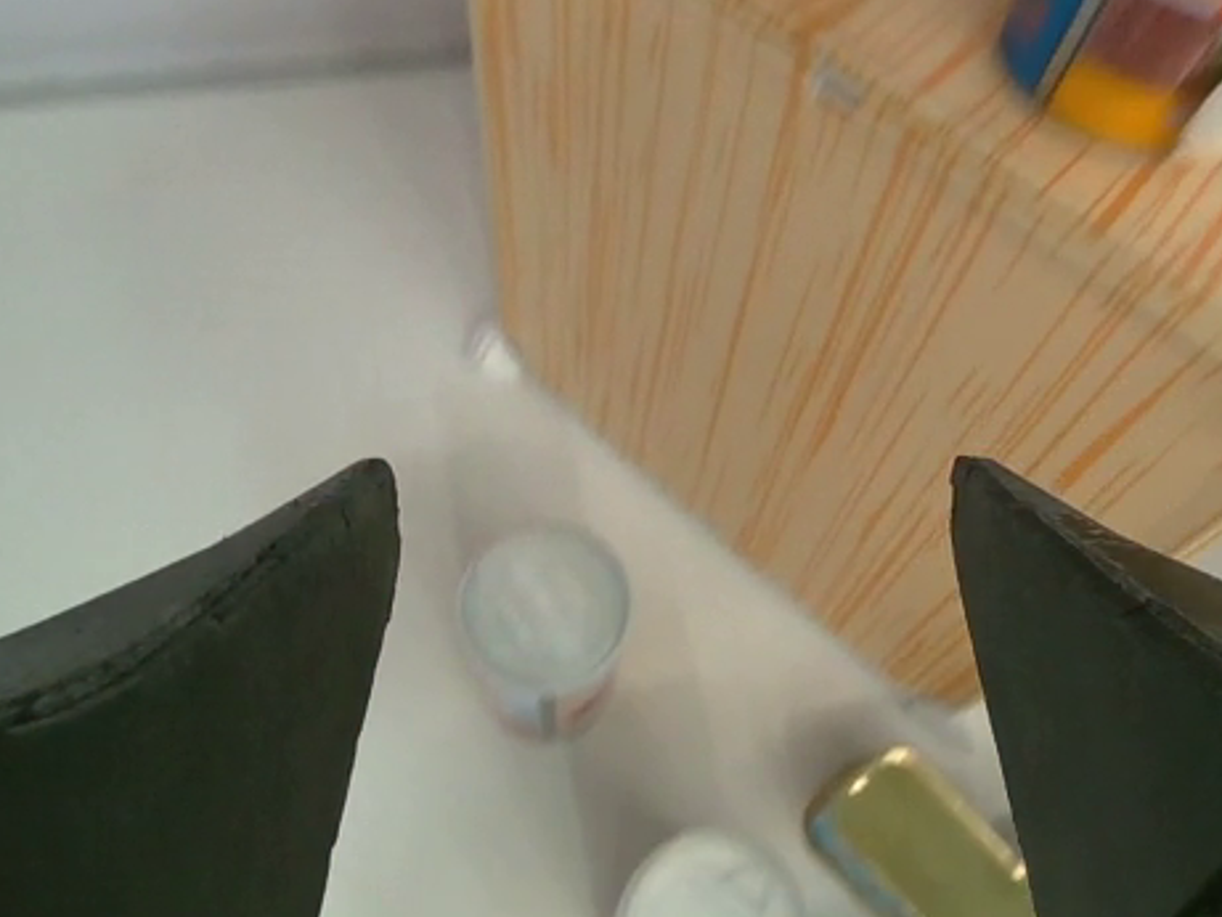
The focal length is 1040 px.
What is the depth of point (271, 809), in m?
0.104
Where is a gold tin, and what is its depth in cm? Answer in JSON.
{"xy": [894, 830], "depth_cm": 43.4}
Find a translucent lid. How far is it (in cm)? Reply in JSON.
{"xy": [547, 600], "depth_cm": 39.3}
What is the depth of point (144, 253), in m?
0.590
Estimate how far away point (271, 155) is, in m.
0.635
